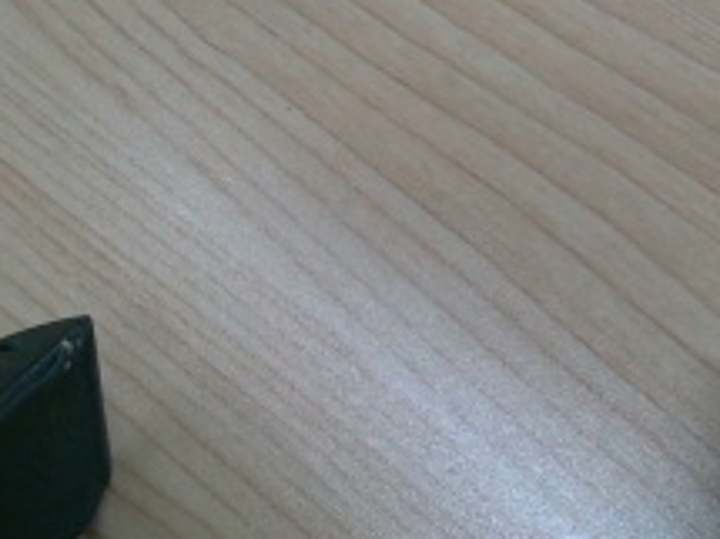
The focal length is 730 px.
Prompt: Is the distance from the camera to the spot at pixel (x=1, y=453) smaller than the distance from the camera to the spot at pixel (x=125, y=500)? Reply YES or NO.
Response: YES.

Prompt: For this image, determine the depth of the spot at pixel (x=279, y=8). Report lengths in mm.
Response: Approximately 141 mm.

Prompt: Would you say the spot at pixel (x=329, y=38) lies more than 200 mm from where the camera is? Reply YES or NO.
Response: NO.

